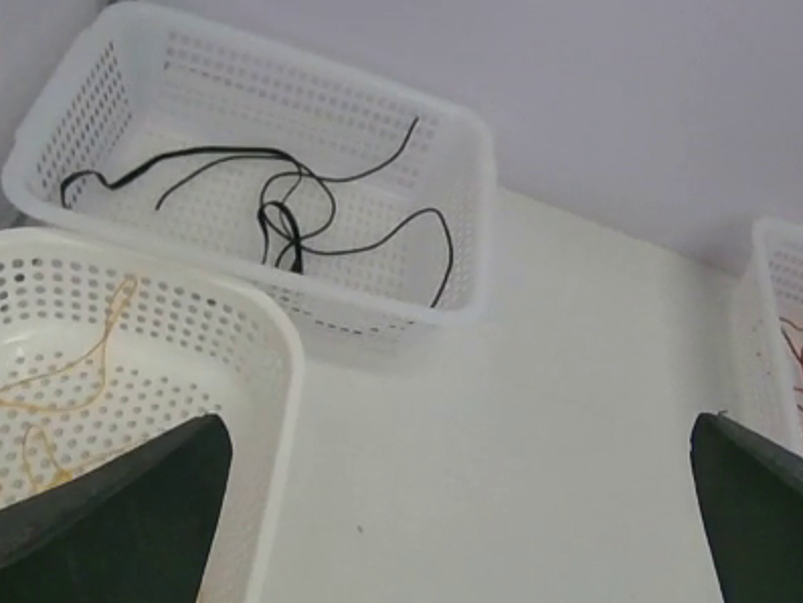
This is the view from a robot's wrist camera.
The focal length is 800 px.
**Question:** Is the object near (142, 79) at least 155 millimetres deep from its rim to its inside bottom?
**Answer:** nope

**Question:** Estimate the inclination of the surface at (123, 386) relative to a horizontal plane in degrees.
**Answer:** 1°

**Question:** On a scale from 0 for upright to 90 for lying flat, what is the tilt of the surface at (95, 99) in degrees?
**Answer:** 9°

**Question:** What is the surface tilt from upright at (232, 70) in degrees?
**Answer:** 18°

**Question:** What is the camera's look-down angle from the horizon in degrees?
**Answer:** 48°

